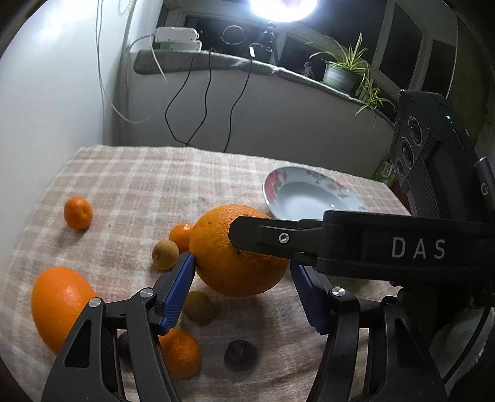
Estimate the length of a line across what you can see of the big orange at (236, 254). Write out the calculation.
Physical size ≈ 6.7 cm
Opposite edges: (217, 207), (254, 295)
Apparent size = √((254 - 217)² + (295 - 207)²) = 95 px
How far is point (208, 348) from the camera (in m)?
0.115
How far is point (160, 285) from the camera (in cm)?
8.2
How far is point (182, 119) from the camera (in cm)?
51.1
